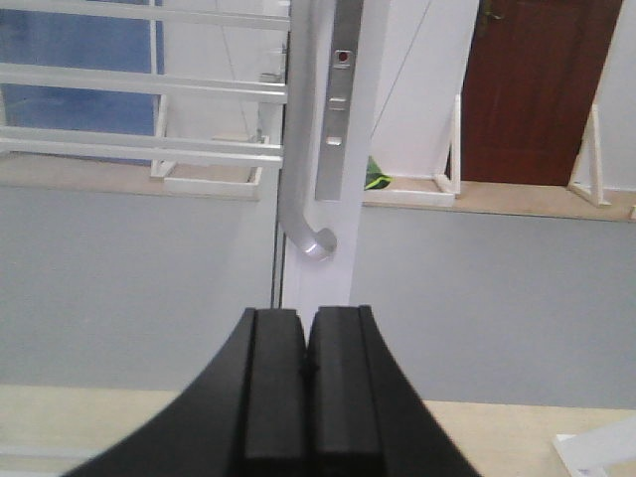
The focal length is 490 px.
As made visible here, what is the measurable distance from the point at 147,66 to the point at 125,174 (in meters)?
0.115

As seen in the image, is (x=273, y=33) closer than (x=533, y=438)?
Yes

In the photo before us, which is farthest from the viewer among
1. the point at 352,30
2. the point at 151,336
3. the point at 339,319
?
the point at 151,336

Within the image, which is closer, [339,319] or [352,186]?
[339,319]

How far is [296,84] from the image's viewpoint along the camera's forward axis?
0.455 m

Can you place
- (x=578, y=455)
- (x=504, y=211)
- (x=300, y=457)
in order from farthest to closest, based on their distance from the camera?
1. (x=504, y=211)
2. (x=578, y=455)
3. (x=300, y=457)

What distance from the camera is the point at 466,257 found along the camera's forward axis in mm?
2278

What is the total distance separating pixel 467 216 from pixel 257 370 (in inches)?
112.37

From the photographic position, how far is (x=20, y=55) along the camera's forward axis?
49.1cm

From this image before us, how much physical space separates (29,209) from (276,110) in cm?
30.3

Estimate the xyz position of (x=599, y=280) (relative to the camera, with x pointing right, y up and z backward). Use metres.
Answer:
(1.261, -0.277, -2.153)

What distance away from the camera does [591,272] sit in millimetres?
2222

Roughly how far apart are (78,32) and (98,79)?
0.156ft

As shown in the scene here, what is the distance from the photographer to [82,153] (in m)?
0.516

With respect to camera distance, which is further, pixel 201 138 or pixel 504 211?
pixel 504 211

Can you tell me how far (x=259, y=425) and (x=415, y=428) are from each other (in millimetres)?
24

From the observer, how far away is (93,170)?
20.87 inches

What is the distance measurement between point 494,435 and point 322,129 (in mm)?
1115

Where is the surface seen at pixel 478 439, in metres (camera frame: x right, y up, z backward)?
(0.432, -0.565, -1.260)

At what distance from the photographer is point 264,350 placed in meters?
0.098

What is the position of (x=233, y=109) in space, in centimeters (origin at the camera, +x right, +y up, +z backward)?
(-7.6, 10.9, -50.2)

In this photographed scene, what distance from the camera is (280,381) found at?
8.9 centimetres

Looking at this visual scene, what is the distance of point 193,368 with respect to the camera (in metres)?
0.652
